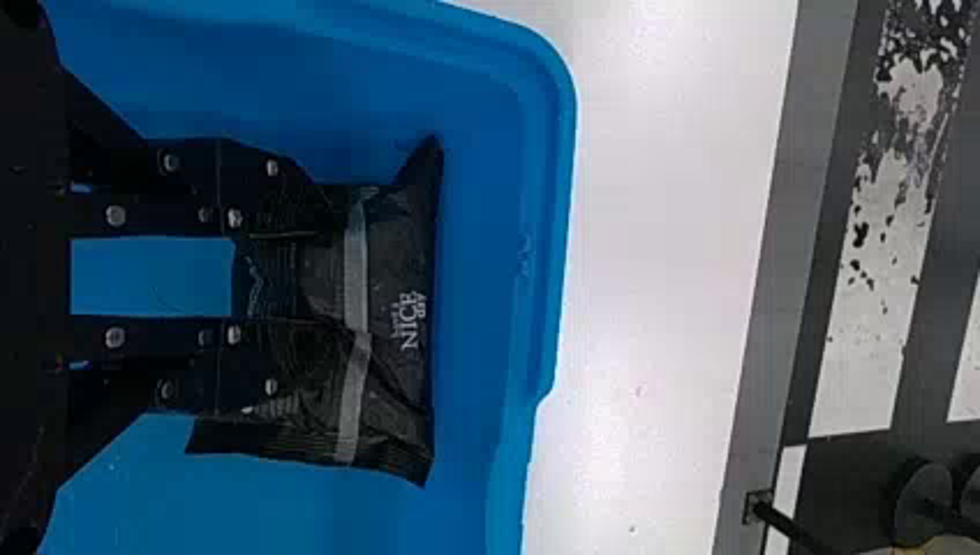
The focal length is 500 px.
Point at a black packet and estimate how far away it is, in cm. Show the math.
Position in the image: (301, 424)
Endpoints: (235, 285), (428, 311)
Size in the image = √((428 − 235)² + (311 − 285)²) = 195 px
Actual size ≈ 7.3 cm
Depth = focal length × actual size ÷ size in the image = 500 × 7.3 ÷ 195 = 18.7 cm
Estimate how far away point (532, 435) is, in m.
0.18
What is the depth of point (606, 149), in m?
0.25
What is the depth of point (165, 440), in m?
0.20
